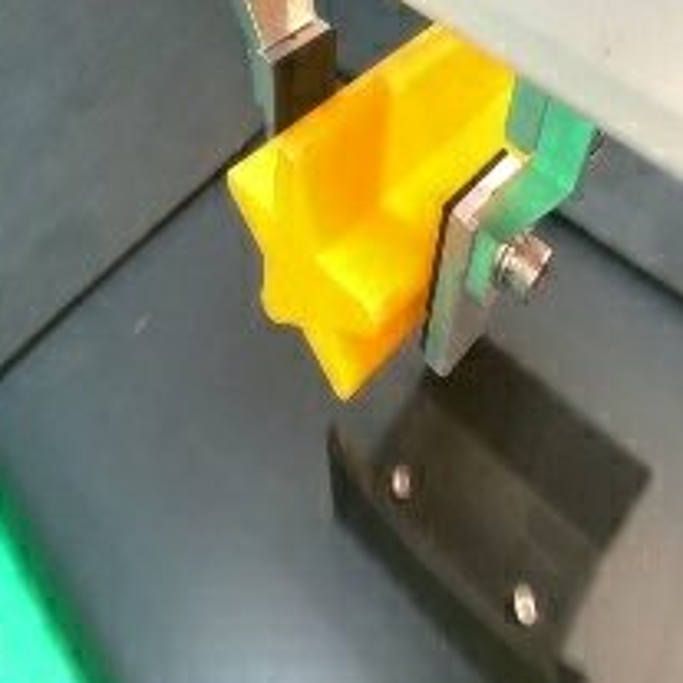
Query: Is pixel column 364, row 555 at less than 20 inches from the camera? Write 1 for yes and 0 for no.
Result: 1
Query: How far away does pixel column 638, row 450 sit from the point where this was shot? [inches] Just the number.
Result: 11.5
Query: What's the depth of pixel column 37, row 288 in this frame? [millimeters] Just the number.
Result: 335
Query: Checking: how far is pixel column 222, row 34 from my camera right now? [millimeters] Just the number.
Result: 396
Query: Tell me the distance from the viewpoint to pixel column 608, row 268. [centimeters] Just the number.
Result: 35.1
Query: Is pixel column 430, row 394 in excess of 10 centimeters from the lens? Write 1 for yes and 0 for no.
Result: 1
